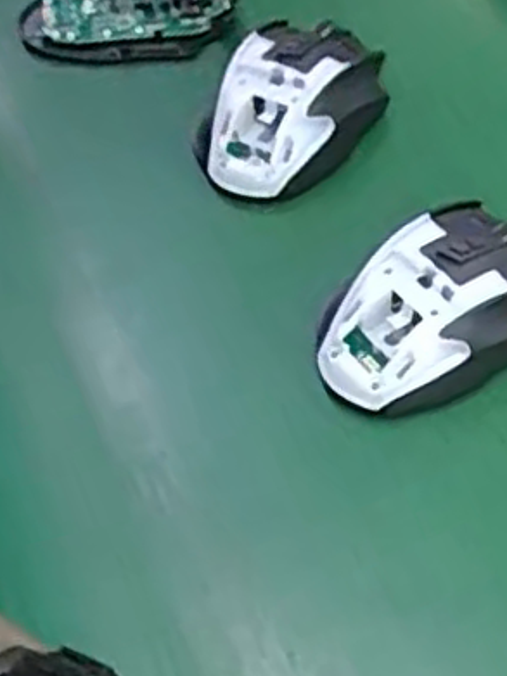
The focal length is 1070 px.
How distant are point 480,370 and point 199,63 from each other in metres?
0.256

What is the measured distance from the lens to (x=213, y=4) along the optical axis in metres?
0.602

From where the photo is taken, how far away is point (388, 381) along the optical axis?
42.9 centimetres

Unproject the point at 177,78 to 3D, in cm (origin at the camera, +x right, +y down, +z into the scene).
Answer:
(-4.1, -14.1, 60.6)

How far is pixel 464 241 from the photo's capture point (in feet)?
1.465

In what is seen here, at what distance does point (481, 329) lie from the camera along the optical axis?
0.430 meters

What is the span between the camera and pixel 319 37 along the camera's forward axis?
0.535m

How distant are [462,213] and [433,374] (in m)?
0.081

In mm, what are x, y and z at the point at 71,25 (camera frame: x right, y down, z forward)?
(-95, -165, 594)

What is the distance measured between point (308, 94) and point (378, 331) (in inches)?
5.37

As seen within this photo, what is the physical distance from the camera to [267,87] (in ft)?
1.704

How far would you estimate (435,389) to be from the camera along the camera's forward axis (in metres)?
0.432

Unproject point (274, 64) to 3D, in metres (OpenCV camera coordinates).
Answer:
(0.011, -0.130, 0.524)

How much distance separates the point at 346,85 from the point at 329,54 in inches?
0.66

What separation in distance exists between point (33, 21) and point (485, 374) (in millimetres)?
326

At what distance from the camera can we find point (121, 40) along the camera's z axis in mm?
595

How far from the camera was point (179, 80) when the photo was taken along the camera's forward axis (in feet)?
1.986
